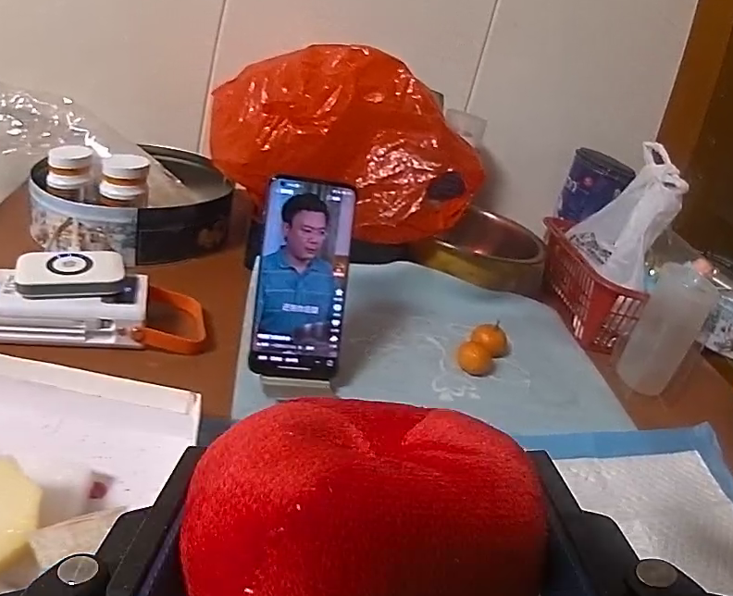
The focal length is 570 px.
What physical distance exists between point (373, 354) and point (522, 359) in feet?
0.568

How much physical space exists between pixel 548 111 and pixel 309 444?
0.921 metres

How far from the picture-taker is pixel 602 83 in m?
0.874

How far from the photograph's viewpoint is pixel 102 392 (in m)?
0.360

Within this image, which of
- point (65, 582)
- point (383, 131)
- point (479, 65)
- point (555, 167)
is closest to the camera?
point (65, 582)

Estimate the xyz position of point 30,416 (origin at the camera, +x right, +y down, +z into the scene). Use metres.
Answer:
(-0.241, 0.083, 0.351)

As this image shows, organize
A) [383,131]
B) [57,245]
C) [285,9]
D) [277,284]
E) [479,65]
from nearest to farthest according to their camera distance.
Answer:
[277,284] < [57,245] < [383,131] < [285,9] < [479,65]

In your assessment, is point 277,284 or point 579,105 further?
point 579,105

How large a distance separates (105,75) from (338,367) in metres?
0.560

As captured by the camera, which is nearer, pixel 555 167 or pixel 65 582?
pixel 65 582

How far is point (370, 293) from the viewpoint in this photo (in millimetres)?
642

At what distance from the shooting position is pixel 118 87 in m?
0.730

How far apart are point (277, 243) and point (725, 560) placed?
1.528 ft

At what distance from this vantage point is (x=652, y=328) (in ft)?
1.851

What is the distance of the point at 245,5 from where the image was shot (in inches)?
28.14

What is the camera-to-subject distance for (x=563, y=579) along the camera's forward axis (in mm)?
78

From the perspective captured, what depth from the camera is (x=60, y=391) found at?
1.165ft

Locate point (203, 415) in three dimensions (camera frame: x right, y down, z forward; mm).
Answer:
(-123, 88, 412)

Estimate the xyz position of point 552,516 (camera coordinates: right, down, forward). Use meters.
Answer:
(0.032, 0.037, 0.089)

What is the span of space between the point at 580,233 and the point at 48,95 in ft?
2.427

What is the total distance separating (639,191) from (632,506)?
42.7 centimetres

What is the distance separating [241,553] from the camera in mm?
68

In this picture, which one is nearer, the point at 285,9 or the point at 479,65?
the point at 285,9
